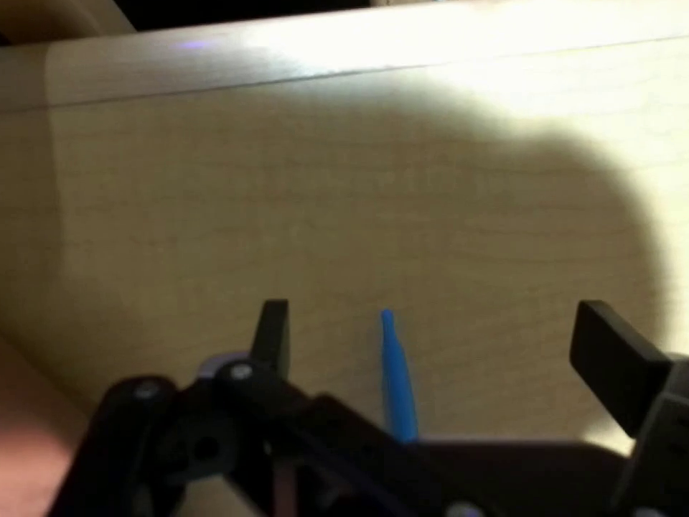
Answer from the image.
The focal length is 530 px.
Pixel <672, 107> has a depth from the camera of 20.2 cm.
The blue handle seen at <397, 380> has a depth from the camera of 20.3 cm.
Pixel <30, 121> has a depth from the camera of 18.2 cm.
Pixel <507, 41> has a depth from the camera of 19.2 cm.
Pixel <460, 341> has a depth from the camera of 20.7 cm.
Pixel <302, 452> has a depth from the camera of 8.8 cm.
